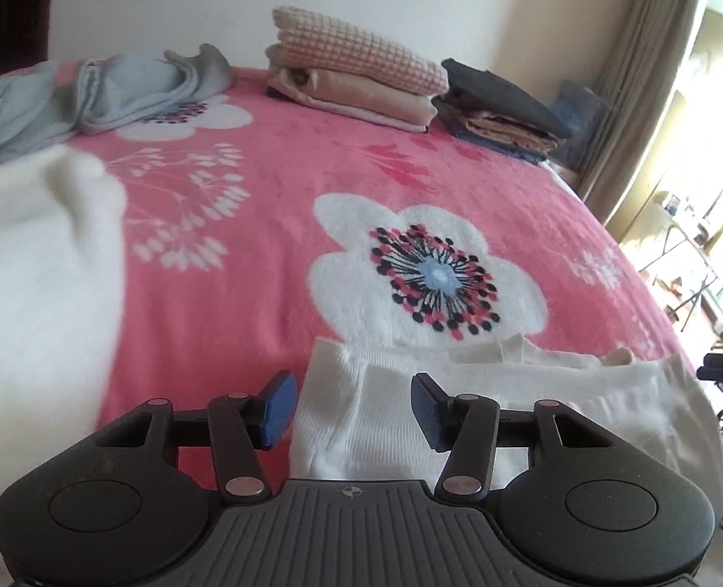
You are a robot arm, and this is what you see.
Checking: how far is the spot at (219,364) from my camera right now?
Somewhere near 0.199 metres.
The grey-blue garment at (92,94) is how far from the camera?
Depth: 0.315 metres.
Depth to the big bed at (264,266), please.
Depth: 0.264 metres.
